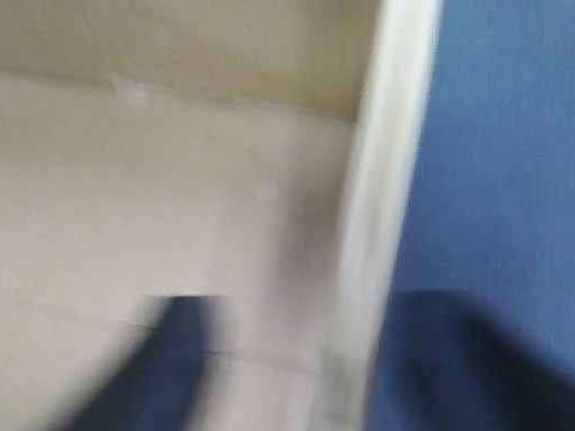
1. Next, the distance between the surface at (111,276) and the carton at (108,187). I need it in cm.
~5.3 cm
2. camera to the surface at (432,274) distance pls
I need it in cm.
Looks like 30.4 cm.
3. is the carton at (108,187) further away than 10 cm from cam
(yes/no)
yes
